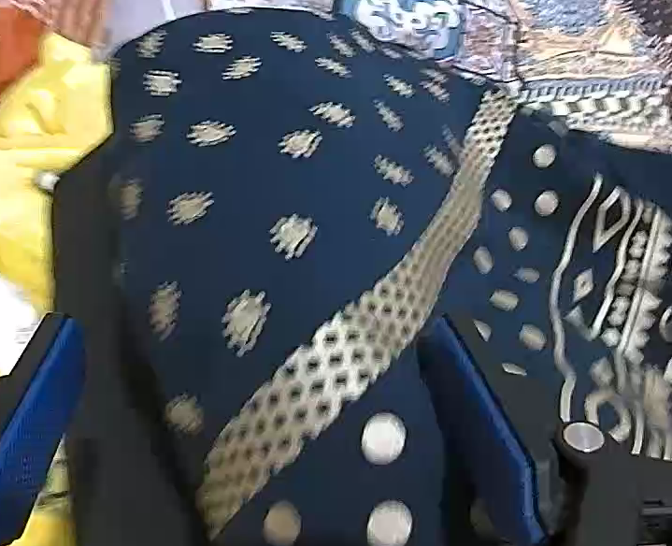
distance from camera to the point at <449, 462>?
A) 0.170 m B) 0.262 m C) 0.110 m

C

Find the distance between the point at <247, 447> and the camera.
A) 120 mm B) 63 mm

A

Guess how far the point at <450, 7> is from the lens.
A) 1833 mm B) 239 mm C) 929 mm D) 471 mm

D

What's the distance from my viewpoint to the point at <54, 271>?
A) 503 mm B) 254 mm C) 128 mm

B

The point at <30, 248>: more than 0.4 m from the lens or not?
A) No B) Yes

A

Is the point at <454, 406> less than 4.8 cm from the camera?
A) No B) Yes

A

